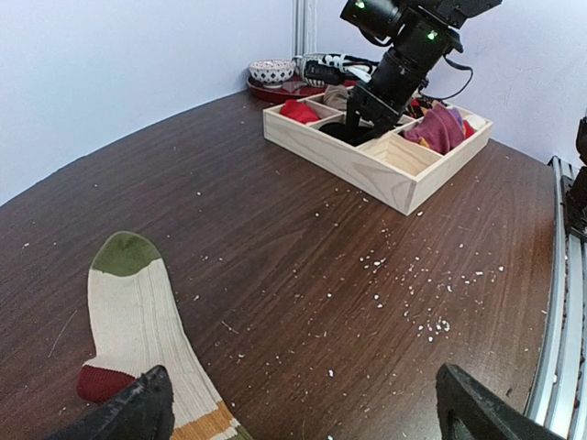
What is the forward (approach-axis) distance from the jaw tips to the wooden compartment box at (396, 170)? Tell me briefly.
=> Still 266 millimetres.
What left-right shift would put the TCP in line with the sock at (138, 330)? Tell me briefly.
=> 135 millimetres left to line up with the sock at (138, 330).
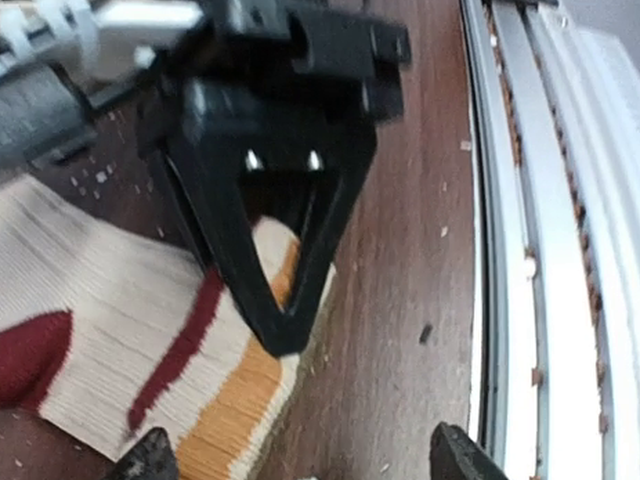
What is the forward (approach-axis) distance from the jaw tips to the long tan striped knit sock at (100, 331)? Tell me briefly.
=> Still 67 millimetres.
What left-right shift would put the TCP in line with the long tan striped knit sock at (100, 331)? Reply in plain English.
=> 79 millimetres left to line up with the long tan striped knit sock at (100, 331).
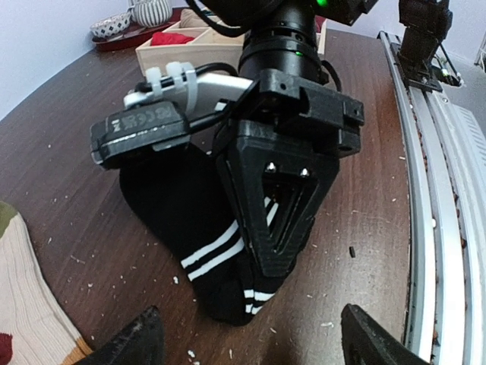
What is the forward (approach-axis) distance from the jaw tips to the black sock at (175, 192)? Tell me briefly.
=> Still 108 millimetres.
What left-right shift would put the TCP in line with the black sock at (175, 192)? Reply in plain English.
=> 60 millimetres left to line up with the black sock at (175, 192).
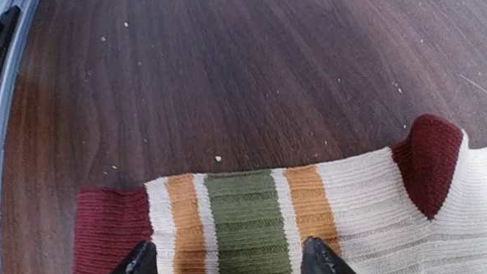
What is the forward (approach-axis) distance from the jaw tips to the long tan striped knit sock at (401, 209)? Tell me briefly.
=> Still 15 millimetres.
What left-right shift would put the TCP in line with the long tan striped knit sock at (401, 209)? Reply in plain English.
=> 78 millimetres right to line up with the long tan striped knit sock at (401, 209).
